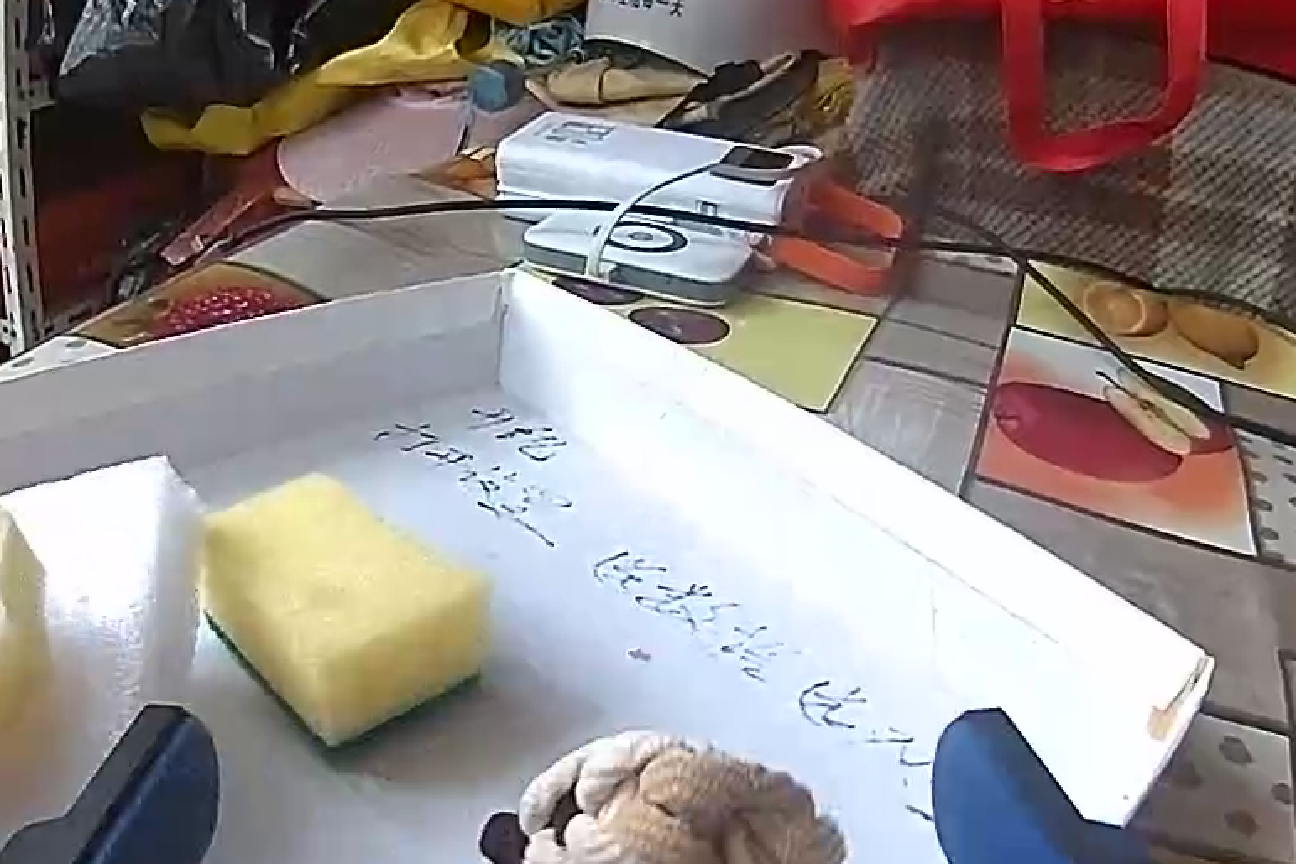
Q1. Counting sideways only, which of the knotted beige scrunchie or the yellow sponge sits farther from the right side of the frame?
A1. the yellow sponge

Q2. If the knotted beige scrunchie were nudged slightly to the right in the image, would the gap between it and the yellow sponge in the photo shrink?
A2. no

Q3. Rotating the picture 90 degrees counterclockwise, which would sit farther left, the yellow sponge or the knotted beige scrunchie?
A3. the yellow sponge

